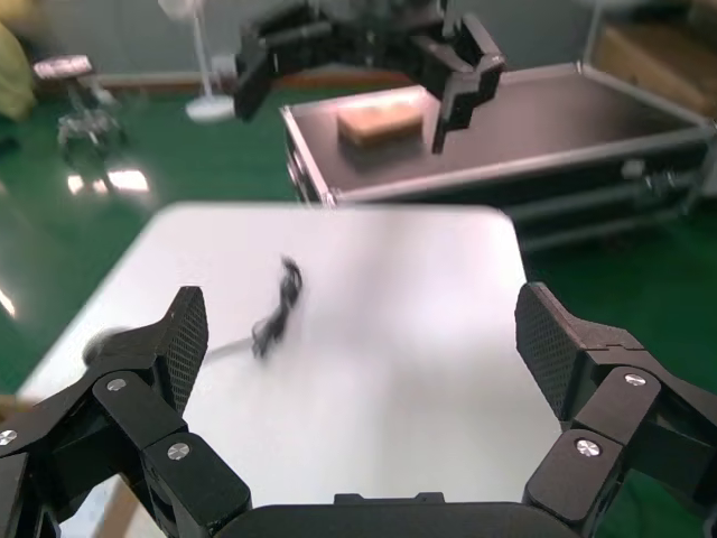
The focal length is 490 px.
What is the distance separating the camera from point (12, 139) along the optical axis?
9.332 feet

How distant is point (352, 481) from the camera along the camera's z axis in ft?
1.47

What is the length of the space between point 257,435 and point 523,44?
3.49 meters

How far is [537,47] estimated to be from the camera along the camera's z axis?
10.922 ft

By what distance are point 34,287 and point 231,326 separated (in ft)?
5.62

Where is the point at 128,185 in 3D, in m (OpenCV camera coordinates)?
(-1.218, -0.441, 2.506)

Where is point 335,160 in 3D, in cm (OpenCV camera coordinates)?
(-7.2, -32.9, 149.1)

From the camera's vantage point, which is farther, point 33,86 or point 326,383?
point 33,86

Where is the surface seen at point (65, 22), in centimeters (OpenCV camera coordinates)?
(-209.2, -175.8, 335.1)

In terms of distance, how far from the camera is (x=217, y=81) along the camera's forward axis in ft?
11.55

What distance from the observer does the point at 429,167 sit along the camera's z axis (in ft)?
4.80

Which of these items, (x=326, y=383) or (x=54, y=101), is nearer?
(x=326, y=383)

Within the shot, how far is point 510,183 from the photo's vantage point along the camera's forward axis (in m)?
1.48

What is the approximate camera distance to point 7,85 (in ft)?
10.13

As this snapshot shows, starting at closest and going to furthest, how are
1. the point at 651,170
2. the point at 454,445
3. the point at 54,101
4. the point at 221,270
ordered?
the point at 454,445, the point at 221,270, the point at 651,170, the point at 54,101

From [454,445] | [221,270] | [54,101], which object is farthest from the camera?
[54,101]

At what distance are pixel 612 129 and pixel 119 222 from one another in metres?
2.08

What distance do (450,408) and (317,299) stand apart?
0.22m

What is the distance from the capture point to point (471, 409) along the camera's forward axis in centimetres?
51.1

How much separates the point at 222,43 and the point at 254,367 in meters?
3.47

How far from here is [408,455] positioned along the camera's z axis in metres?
0.47

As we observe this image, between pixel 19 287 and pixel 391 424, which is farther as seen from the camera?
pixel 19 287

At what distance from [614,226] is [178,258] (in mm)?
1546
